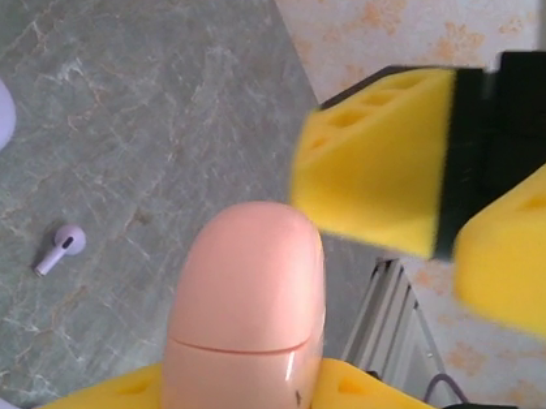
How much farther the spot at x=443, y=159 is than the spot at x=300, y=162 from the camera: three centimetres.
Seen from the camera, the spot at x=214, y=179 lies further off than the pink case at x=243, y=343 by about thirty-four centimetres.
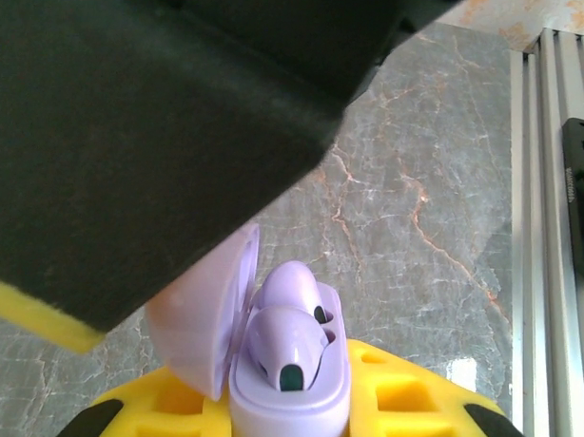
How much farther the spot at x=517, y=81 is than the spot at x=486, y=255 from the camera: sixteen centimetres.
Seen from the camera, the spot at x=387, y=151 lies further off than the open lavender charging case at x=314, y=402 by about thirty centimetres.
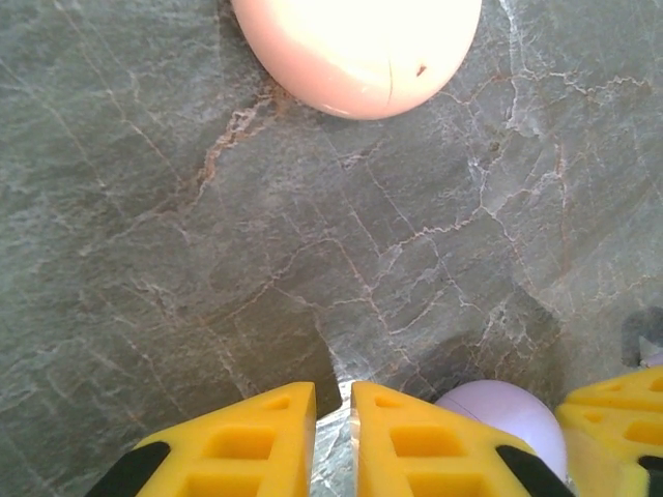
How much farther the spot at x=527, y=329 is than the lavender disc at x=510, y=412 from the camera: two centimetres.
Seen from the camera, the spot at x=423, y=391 lies further off than the pink disc at x=357, y=53 by about four centimetres.
